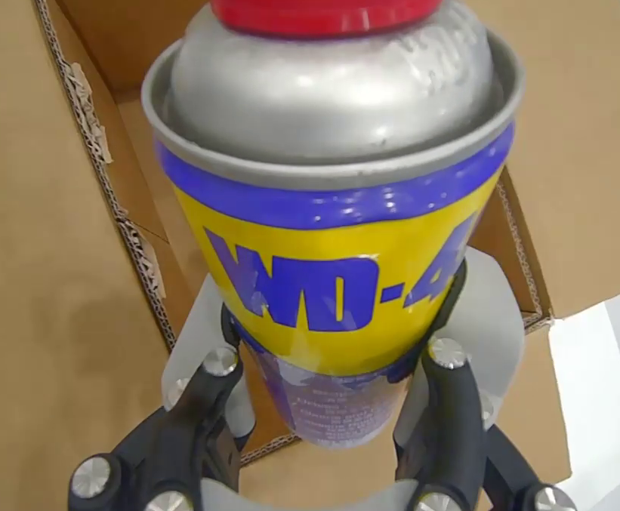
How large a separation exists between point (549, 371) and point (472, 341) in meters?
0.210

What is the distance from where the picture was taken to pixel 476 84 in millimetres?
56

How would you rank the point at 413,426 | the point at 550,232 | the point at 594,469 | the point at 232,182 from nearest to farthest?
1. the point at 232,182
2. the point at 413,426
3. the point at 550,232
4. the point at 594,469

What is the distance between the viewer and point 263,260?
6.3cm

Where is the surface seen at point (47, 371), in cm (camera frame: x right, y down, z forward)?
(-12.5, 5.5, 16.7)

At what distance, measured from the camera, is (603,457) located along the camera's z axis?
43.5 centimetres

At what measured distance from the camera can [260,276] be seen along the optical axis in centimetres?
6.7

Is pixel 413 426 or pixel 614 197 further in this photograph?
pixel 614 197

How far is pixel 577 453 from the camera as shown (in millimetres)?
426

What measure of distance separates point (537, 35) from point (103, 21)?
29.2 cm

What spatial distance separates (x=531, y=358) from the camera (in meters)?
0.235

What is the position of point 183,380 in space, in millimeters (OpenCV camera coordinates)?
(-32, 31, 87)

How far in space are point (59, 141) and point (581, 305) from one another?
330mm

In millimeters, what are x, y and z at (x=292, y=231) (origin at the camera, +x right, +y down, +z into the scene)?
(-3, -3, 56)

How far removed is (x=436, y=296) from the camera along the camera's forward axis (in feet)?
0.266

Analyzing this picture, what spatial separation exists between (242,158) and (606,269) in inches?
11.15

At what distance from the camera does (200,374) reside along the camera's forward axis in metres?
0.086

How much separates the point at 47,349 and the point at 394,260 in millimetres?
180

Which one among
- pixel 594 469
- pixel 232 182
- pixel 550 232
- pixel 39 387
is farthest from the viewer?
pixel 594 469

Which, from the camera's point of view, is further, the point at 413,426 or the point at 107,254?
the point at 107,254

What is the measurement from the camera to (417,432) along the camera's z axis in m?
0.081

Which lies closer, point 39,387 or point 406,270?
point 406,270

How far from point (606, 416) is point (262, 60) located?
61.4 centimetres
